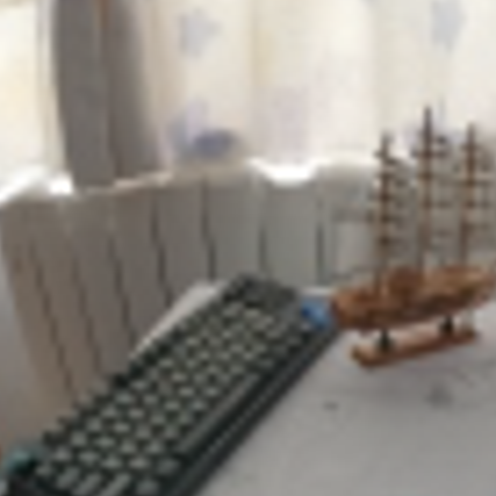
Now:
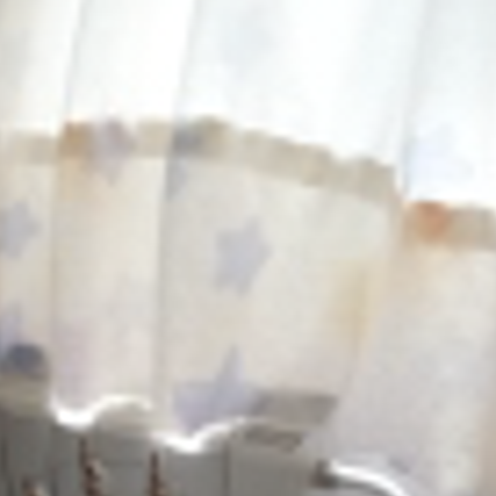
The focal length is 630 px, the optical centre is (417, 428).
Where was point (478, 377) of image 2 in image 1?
out of view
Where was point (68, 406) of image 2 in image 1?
[288, 163]
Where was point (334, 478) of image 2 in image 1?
out of view
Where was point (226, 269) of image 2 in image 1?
[436, 30]
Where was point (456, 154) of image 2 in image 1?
out of view
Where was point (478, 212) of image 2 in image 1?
out of view
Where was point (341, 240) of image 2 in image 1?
out of view
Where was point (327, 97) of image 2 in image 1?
out of view
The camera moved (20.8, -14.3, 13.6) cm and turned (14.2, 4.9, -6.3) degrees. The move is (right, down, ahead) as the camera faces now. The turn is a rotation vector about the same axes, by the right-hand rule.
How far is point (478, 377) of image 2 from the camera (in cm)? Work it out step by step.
In image 1: out of view, so can't triangulate
Estimated depth ≈ 63.3 cm
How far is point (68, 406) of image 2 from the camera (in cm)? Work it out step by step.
In image 1: (288, 163)
Lens distortion: too large to triangulate
Estimated depth ≈ 69.0 cm
